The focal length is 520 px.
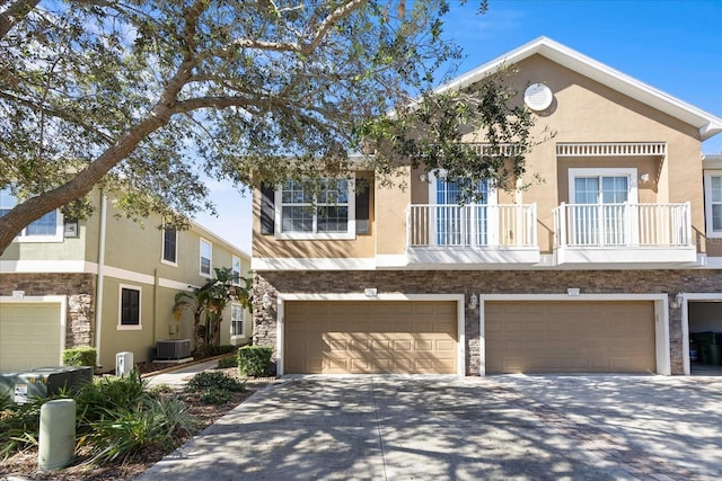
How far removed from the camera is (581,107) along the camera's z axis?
13422 millimetres

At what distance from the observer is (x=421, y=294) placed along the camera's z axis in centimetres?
1333

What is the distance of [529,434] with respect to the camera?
7629 millimetres

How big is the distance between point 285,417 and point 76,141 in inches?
261

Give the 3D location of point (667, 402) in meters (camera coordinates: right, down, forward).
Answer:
(5.89, 3.13, 10.02)

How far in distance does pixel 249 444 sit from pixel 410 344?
697cm

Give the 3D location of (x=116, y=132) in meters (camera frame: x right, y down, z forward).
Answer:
(-4.55, -2.02, 9.69)

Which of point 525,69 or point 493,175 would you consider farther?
point 525,69

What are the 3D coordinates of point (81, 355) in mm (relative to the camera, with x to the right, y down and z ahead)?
(-6912, 2848, 12883)

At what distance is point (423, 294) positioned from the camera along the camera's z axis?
43.7 ft

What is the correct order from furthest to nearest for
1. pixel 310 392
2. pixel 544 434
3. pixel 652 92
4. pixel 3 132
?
pixel 652 92, pixel 310 392, pixel 3 132, pixel 544 434

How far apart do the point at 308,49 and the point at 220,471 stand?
576 centimetres

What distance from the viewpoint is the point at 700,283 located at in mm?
13320

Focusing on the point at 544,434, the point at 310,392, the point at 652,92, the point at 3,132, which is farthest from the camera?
the point at 652,92

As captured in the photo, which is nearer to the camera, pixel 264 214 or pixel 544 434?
pixel 544 434

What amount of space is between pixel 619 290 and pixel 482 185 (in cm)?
456

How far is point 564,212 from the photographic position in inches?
498

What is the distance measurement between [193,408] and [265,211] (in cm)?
566

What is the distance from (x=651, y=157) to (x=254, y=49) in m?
10.7

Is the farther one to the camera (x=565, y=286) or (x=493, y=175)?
(x=565, y=286)

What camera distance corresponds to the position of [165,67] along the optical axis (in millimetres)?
8516

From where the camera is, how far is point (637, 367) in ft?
44.4

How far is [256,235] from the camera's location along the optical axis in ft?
44.0
